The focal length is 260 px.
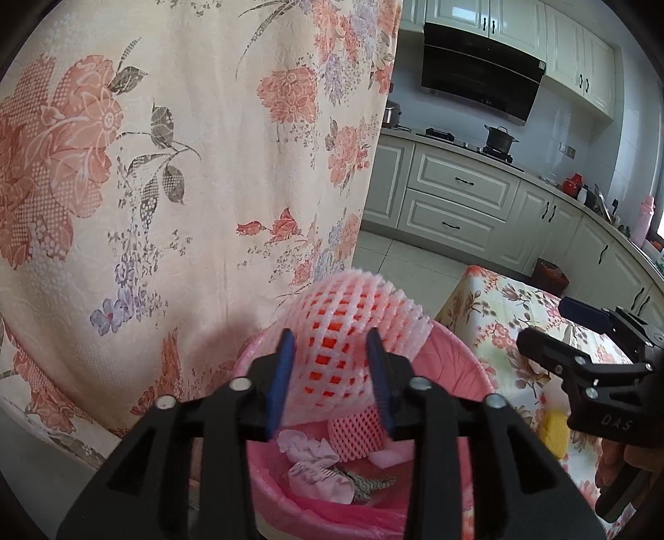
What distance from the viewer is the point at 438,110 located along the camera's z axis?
5.287 ft

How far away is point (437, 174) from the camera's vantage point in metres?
1.46

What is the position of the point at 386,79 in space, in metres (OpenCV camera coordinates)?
(0.122, -0.421, 0.430)

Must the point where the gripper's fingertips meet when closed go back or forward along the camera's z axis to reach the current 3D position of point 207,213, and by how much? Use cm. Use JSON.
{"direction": "forward", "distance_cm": 6.5}

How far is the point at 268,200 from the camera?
0.26 meters

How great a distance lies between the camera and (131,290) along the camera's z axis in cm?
11.7

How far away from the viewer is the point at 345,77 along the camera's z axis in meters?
0.32

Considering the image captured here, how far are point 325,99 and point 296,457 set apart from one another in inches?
18.08

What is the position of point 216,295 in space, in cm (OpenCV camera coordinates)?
(-11.4, 2.2, 23.9)

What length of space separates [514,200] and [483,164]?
321mm

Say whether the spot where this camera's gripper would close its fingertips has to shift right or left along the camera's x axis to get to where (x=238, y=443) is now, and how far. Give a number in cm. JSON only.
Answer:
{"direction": "left", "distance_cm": 2.4}

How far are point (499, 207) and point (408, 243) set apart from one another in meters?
0.72

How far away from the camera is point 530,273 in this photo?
1.48 metres

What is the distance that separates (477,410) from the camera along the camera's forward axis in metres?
0.07

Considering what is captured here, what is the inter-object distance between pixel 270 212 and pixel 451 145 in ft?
4.93

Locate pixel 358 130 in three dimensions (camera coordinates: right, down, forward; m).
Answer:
(0.051, -0.262, 0.416)

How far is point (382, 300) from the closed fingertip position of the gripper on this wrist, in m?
0.04

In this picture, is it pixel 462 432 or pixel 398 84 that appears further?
pixel 398 84

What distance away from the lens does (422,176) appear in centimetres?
151.1

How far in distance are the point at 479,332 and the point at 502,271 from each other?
63.13 inches

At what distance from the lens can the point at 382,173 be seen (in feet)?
5.28

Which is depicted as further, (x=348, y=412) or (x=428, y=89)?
(x=428, y=89)

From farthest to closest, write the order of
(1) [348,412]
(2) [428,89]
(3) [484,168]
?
(2) [428,89]
(3) [484,168]
(1) [348,412]

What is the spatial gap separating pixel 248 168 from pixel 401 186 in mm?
1570

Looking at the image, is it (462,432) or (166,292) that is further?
(166,292)

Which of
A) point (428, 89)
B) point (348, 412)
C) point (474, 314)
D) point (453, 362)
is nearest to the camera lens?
point (348, 412)

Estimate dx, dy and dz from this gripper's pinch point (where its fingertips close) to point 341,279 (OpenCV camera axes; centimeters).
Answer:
(0.7, -3.1, 1.8)
